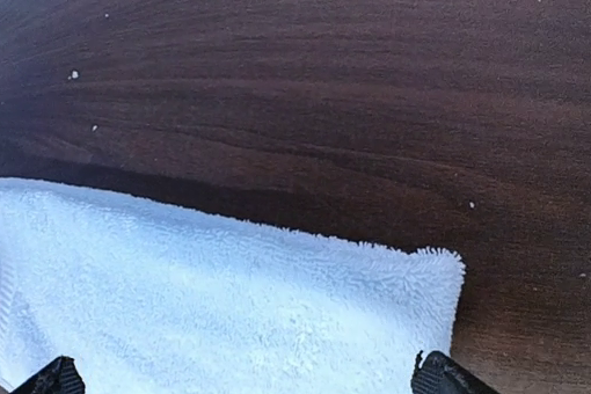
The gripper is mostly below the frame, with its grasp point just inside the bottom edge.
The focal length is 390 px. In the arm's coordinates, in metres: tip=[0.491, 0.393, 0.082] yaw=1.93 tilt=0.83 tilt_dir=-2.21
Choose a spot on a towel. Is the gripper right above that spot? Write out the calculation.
Towel: at (218, 333)
Where the gripper would land: (310, 354)
Offset right in the picture ≈ -0.038 m
Offset up in the picture ≈ 0.006 m
Picture right, in the arm's axes = (cos(yaw), sin(yaw)) = (cos(1.93), sin(1.93)) = (-0.352, 0.936)
Picture up, in the arm's axes = (-sin(yaw), cos(yaw)) = (-0.936, -0.352)
Move = offset right × picture right + offset up × picture up = -0.038 × (-0.352, 0.936) + 0.006 × (-0.936, -0.352) = (0.008, -0.038) m
Goal = tip + move = (0.491, 0.393) + (0.008, -0.038) = (0.499, 0.355) m
Length of the move = √(0.008² + (-0.038)²) = 0.039 m
Lined up (within 0.02 m)? 0.039 ≥ 0.02, so no
